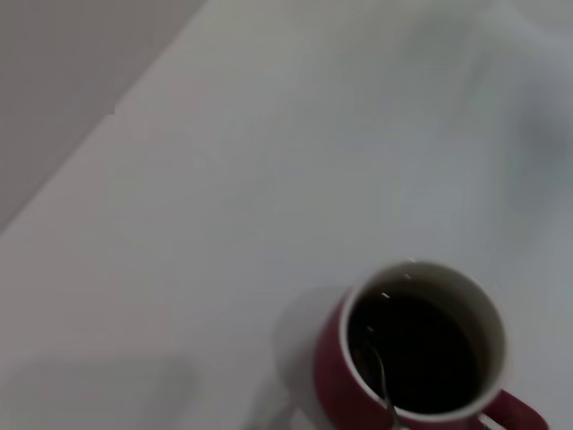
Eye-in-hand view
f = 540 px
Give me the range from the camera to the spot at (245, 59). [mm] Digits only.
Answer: 464
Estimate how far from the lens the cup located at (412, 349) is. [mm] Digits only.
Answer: 309
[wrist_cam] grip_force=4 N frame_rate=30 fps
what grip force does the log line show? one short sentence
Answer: the log shows a grip force of 4 N.
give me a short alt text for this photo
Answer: red mug of dark liquid on a pale surface
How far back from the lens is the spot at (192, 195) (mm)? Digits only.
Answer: 392
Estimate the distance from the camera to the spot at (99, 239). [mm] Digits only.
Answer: 372
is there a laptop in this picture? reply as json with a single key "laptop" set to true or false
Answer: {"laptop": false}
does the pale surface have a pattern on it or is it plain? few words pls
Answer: plain, no printed pattern
